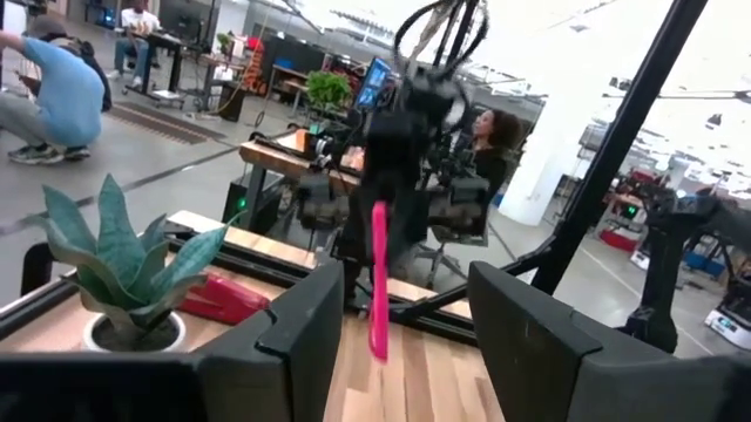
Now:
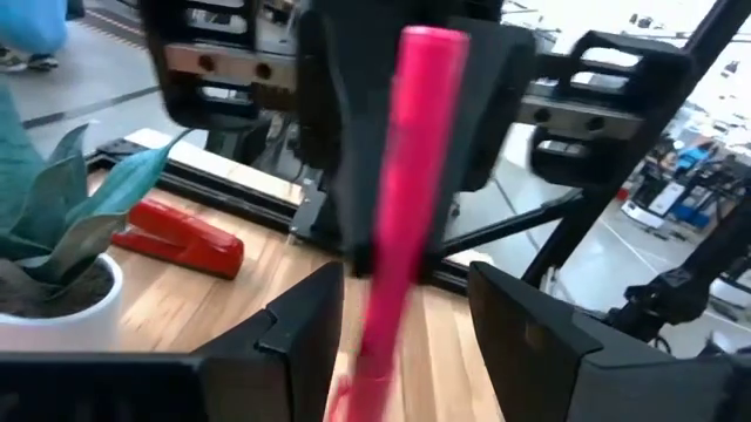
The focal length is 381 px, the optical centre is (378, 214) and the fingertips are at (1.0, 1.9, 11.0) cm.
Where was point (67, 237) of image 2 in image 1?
[158, 294]
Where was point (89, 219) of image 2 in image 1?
[172, 282]
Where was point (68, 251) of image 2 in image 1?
[159, 304]
